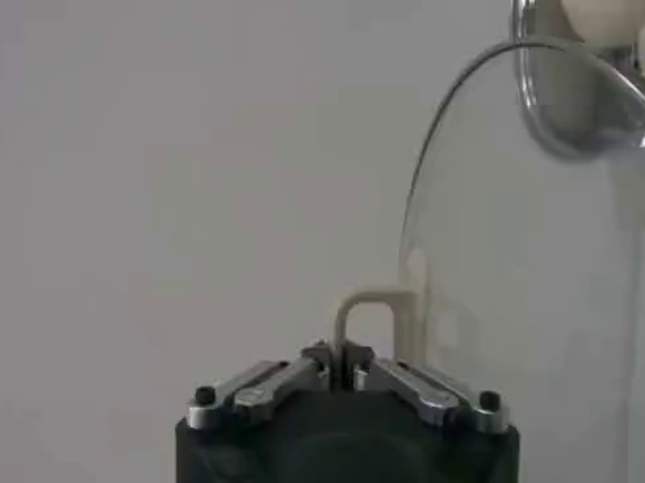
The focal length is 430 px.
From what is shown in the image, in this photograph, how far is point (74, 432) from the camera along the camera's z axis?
644mm

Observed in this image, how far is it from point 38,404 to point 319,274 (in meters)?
0.47

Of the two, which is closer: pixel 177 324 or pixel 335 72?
pixel 335 72

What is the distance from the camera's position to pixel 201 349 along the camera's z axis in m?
0.61

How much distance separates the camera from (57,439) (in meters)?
0.65

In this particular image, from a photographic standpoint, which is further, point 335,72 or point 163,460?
point 163,460

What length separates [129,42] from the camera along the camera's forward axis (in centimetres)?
55.0

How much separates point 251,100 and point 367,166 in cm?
17.2

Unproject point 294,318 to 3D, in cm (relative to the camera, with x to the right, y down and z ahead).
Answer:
(-3.8, 10.4, 58.9)

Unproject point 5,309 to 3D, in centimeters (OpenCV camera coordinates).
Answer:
(-46.0, 9.8, 61.5)

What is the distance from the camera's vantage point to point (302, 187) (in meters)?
0.57

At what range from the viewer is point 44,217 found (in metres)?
0.59

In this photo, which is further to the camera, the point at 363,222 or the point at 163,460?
the point at 163,460

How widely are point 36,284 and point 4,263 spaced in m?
0.05

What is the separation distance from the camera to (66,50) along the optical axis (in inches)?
22.01

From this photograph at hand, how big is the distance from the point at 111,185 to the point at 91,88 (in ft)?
0.42

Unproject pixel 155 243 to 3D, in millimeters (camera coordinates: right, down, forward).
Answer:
(-231, 3, 594)

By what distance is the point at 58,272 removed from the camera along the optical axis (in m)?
0.60

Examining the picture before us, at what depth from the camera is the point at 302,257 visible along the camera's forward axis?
579 mm

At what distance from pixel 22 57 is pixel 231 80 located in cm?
28.3

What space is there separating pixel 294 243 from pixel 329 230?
0.05m
